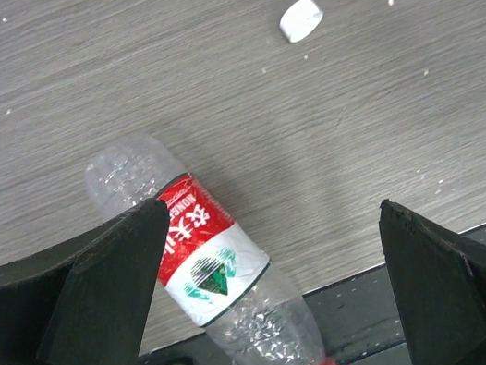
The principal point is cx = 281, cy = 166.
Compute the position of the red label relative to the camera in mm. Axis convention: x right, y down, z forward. (-53, 34, 228)
